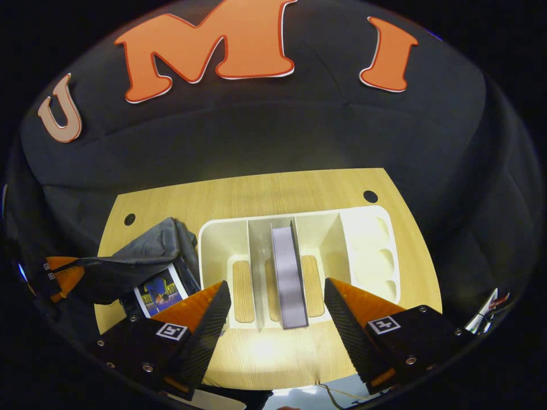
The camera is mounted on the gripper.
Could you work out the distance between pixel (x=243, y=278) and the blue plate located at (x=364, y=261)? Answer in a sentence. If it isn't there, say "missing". missing
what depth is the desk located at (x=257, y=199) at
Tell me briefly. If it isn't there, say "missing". Roughly 55.5 cm from the viewpoint.
